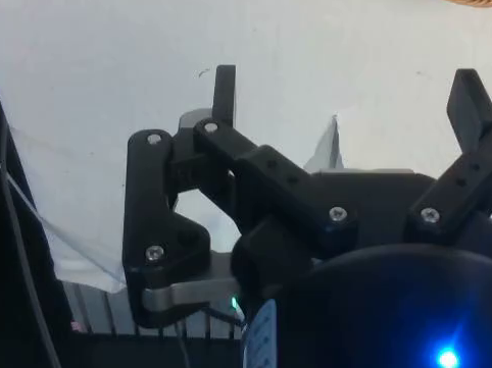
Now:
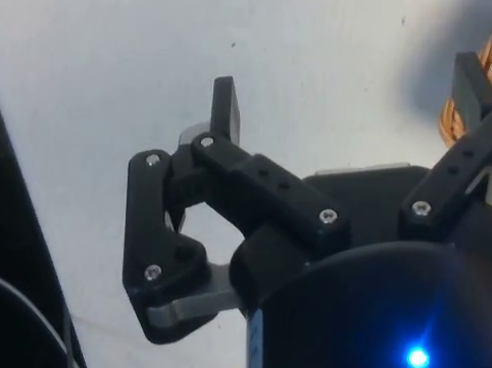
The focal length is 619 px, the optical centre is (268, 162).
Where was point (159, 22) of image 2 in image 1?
out of view
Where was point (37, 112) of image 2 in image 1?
out of view
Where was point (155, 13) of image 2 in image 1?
out of view
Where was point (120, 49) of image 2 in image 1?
out of view
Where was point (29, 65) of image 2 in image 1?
out of view
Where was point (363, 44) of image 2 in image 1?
out of view
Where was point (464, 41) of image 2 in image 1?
out of view
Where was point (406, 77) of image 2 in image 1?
out of view
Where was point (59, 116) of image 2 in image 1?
out of view
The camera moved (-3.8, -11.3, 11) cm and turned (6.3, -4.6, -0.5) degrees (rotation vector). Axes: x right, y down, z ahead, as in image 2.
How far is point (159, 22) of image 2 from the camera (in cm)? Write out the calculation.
Same point in image 1: out of view, so can't triangulate
Depth ≈ 42.1 cm
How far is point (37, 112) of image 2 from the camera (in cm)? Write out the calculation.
Same point in image 1: out of view, so can't triangulate
Depth ≈ 48.1 cm
